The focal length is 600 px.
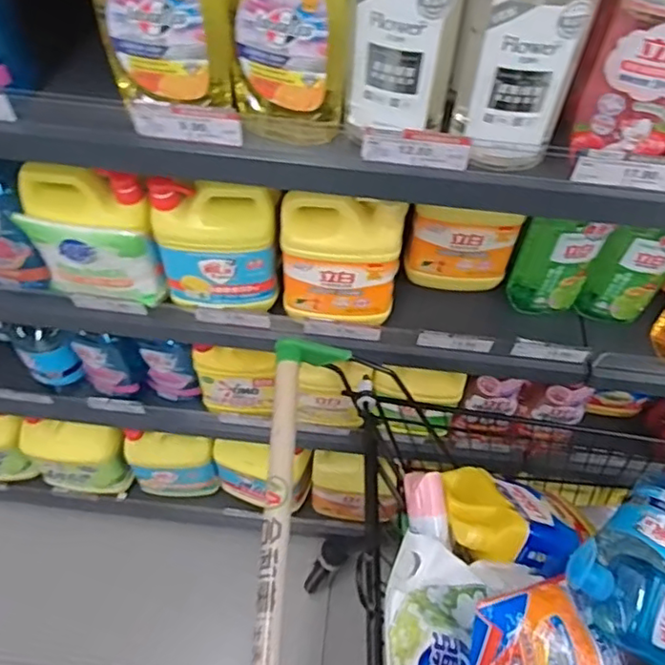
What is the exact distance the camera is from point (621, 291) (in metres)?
0.833

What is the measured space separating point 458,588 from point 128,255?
1.837 feet

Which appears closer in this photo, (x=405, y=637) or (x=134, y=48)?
(x=134, y=48)

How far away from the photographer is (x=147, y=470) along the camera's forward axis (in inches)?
54.96

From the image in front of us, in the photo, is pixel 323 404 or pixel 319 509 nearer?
pixel 323 404

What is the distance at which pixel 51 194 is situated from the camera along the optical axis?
0.746 meters

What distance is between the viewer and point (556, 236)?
783 millimetres

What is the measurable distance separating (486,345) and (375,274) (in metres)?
0.208

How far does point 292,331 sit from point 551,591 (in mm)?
466

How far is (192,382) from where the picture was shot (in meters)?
1.118

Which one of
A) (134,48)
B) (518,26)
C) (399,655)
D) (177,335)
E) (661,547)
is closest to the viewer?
(518,26)

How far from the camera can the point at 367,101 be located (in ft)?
1.833

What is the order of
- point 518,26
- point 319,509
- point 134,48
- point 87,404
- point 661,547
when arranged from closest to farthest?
point 518,26 < point 134,48 < point 661,547 < point 87,404 < point 319,509

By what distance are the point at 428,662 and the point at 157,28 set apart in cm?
67.3

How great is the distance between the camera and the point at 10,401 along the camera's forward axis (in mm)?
1190

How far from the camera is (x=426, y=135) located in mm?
563

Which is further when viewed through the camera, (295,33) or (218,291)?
(218,291)

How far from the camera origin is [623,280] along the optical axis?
0.817 m

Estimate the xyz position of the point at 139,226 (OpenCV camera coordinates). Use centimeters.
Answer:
(-23.7, -13.5, 75.4)

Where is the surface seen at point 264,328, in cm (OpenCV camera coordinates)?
(-9.6, -0.9, 88.3)

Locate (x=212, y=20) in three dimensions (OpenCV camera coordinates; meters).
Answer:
(-0.107, -0.281, 0.525)

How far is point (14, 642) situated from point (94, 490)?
53.3 cm

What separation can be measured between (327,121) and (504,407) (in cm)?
61.8
